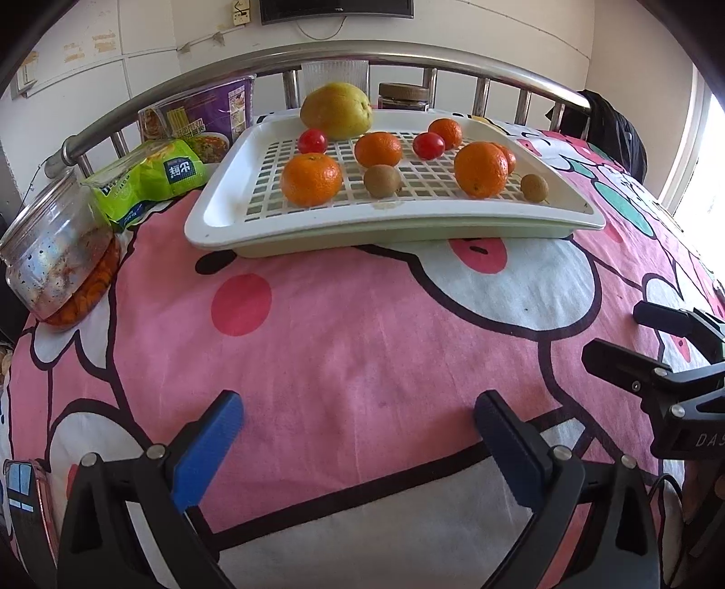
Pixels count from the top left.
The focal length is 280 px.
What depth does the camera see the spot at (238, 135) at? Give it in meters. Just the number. 0.256
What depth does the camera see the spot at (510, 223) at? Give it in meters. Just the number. 0.140
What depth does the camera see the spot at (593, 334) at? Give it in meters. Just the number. 0.130
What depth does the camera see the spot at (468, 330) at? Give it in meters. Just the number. 0.134
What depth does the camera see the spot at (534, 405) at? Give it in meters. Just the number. 0.108
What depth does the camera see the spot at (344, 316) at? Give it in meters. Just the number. 0.140
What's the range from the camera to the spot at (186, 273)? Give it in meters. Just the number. 0.159
